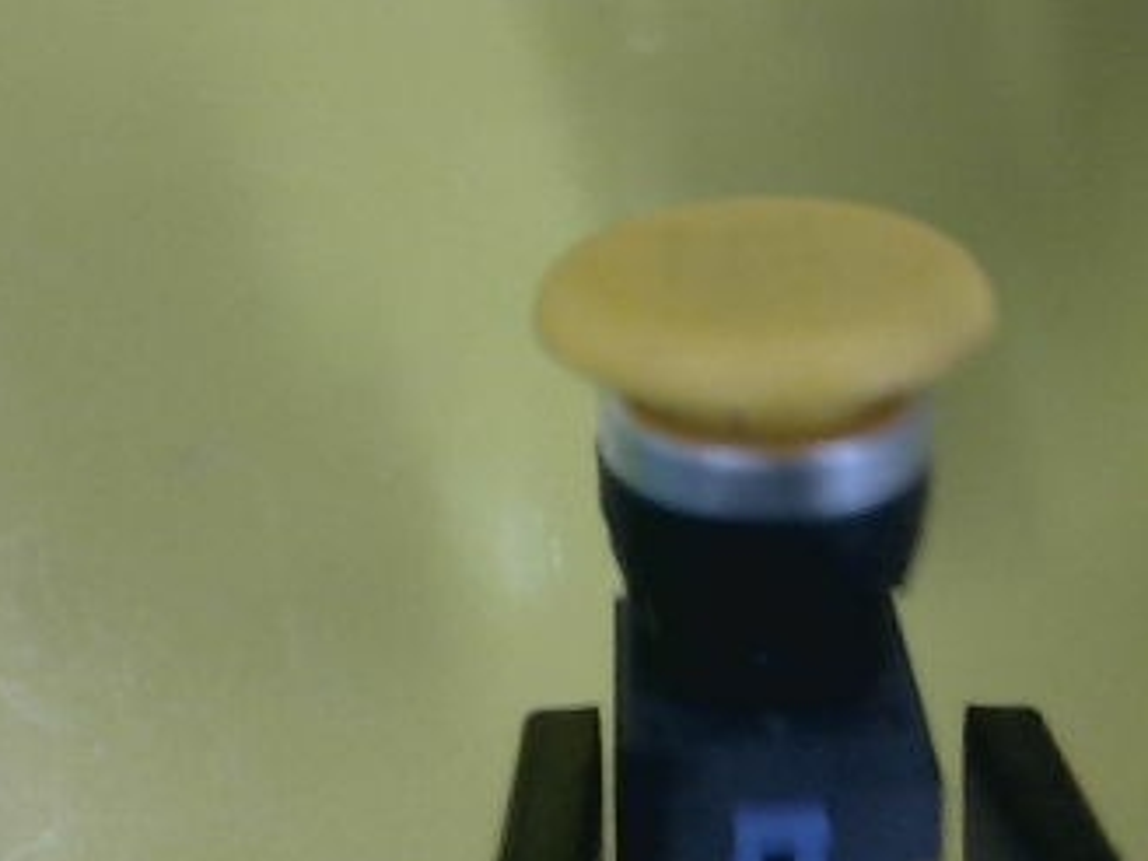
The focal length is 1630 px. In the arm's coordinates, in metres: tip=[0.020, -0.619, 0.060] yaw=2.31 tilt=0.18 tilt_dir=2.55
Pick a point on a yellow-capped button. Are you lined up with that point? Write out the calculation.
Yellow-capped button: at (743, 316)
Going straight down, the gripper lands at: (781, 806)
Offset right in the picture: about -0.006 m
Offset up in the picture: about 0.050 m
Picture right, in the arm's axes = (cos(yaw), sin(yaw)) = (cos(2.31), sin(2.31)) = (-0.674, 0.739)
Picture up, in the arm's axes = (-sin(yaw), cos(yaw)) = (-0.739, -0.674)
Move = offset right * picture right + offset up * picture up = -0.006 * (-0.674, 0.739) + 0.050 * (-0.739, -0.674) = (-0.033, -0.038) m
Target = tip + move = (0.020, -0.619) + (-0.033, -0.038) = (-0.013, -0.657) m
Distance to move = sqrt((-0.033)^2 + (-0.038)^2) = 0.050 m
Lined up (within 0.02 m)? 0.050 >= 0.02, so no
